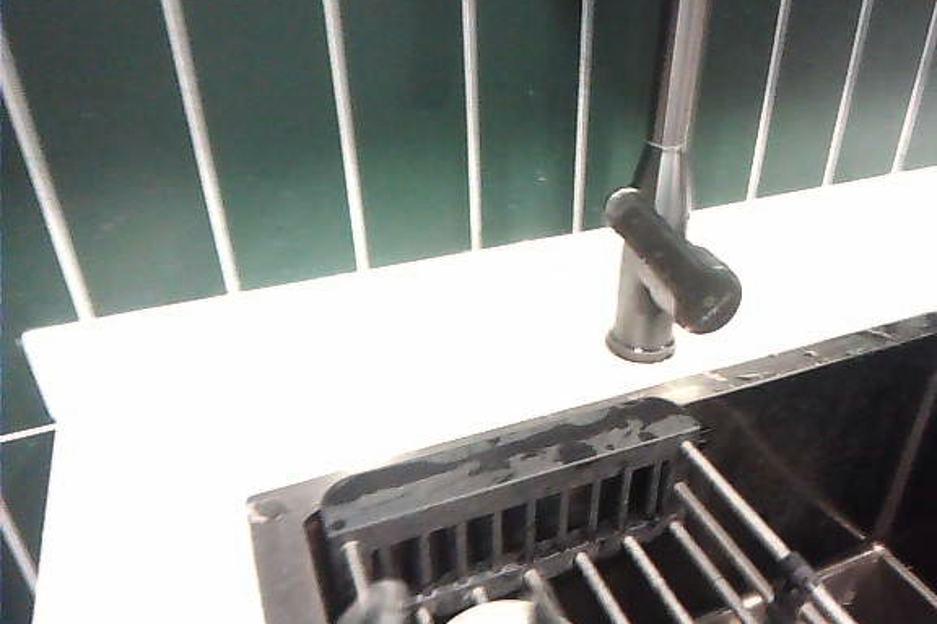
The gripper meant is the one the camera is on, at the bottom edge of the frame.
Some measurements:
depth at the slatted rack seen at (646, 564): 425 mm
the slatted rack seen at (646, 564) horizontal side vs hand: Right
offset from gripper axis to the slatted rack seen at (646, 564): Right by 71 mm and down by 250 mm
